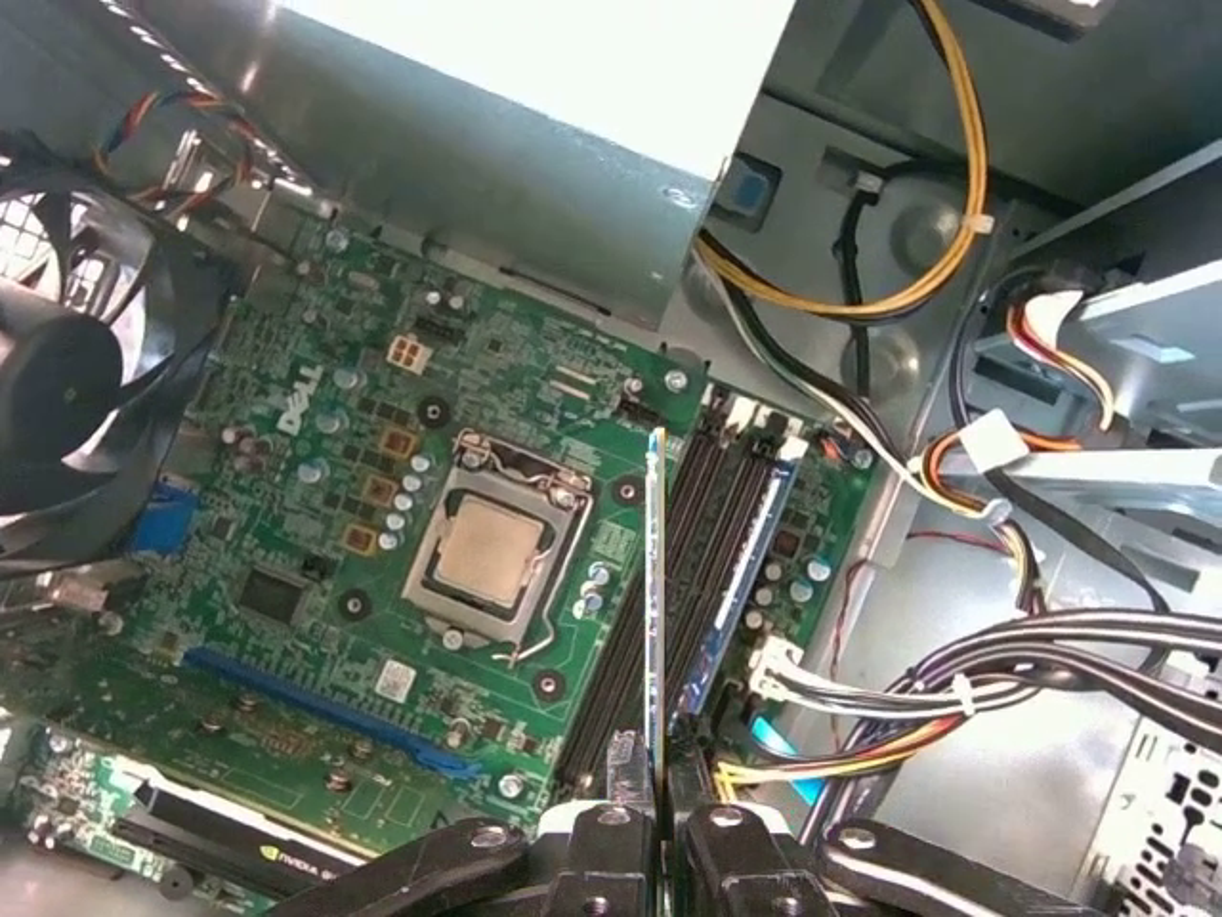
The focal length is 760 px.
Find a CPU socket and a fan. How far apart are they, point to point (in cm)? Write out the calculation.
CPU socket: pixel (510, 514), depth ≈ 26.7 cm
Fan: pixel (111, 300), depth ≈ 18.8 cm
Difference in the image plane ≈ 10.7 cm
Depth difference = 26.7 - 18.8 = 7.9 cm
Straight-line distance = √(difference in the image plane² + depth difference²) = √(10.7² + 7.9²) = 13.3 cm
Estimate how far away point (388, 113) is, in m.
0.164
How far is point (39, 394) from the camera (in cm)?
16.5
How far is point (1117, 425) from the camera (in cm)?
20.4
